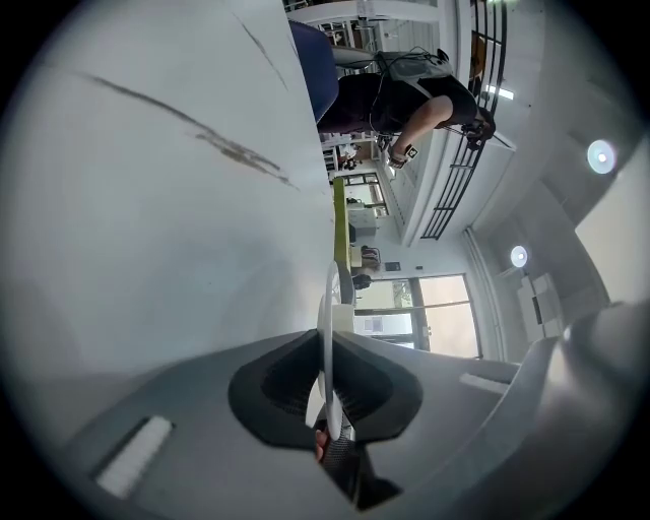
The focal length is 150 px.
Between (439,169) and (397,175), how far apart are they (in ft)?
7.39

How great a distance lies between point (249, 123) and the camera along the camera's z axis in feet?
0.23

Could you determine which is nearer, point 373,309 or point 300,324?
point 300,324

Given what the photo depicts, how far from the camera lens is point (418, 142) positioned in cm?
253.5

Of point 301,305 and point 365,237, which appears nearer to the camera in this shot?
point 301,305

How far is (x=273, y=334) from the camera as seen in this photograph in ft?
0.32

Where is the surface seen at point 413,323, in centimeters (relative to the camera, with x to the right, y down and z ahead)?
(242.5, 179.3, 361.6)

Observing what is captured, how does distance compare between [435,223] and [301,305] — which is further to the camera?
[435,223]

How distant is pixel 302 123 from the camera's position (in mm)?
166

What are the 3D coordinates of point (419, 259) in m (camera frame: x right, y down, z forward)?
(2.905, 0.072, 4.213)

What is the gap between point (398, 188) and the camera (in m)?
4.62

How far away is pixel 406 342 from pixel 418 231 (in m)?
3.02

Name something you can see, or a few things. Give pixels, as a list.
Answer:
- person [406, 96]

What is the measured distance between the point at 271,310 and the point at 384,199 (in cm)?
643.5

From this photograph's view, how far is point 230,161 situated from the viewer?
0.201 feet

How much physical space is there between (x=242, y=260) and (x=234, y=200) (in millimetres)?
30

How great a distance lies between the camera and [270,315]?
0.10m

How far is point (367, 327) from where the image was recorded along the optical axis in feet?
12.63
